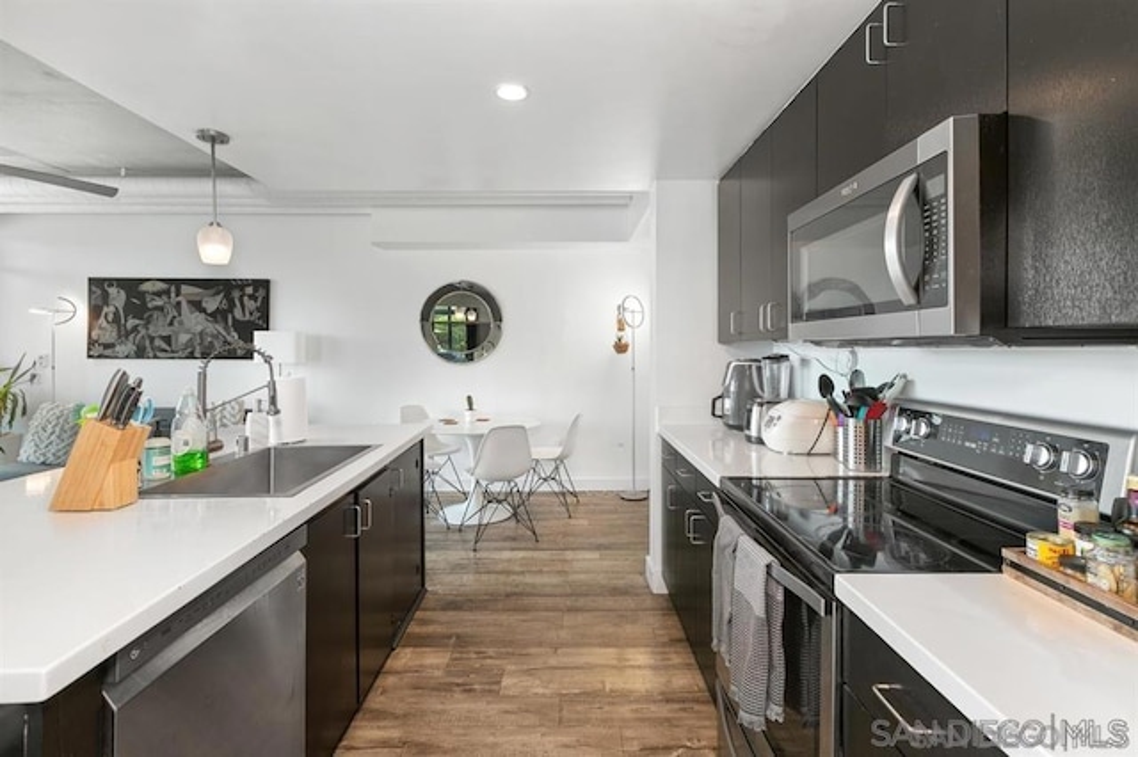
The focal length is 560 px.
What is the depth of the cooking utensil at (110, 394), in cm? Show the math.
Opposite edges: (123, 368), (101, 420)
True size: about 13.5 cm
Apparent size = sqrt((123 - 101)^2 + (420 - 368)^2) = 56 px
Distance = focal length * true size / apparent size = 560 * 13.5 / 56 = 135.0 cm
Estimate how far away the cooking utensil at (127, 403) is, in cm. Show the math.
Opposite edges: (141, 378), (117, 427)
True size: about 13.1 cm
Apparent size = sqrt((141 - 117)^2 + (427 - 378)^2) = 55 px
Distance = focal length * true size / apparent size = 560 * 13.1 / 55 = 133.4 cm
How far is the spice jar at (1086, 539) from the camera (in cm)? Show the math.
Opposite edges: (1075, 554), (1112, 525)
True size: about 7.2 cm
Apparent size = sqrt((1112 - 1075)^2 + (554 - 525)^2) = 47 px
Distance = focal length * true size / apparent size = 560 * 7.2 / 47 = 85.8 cm
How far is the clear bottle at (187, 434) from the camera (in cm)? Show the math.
Opposite edges: (188, 391), (192, 473)
True size: about 26.1 cm
Apparent size = sqrt((192 - 188)^2 + (473 - 391)^2) = 82 px
Distance = focal length * true size / apparent size = 560 * 26.1 / 82 = 178.2 cm
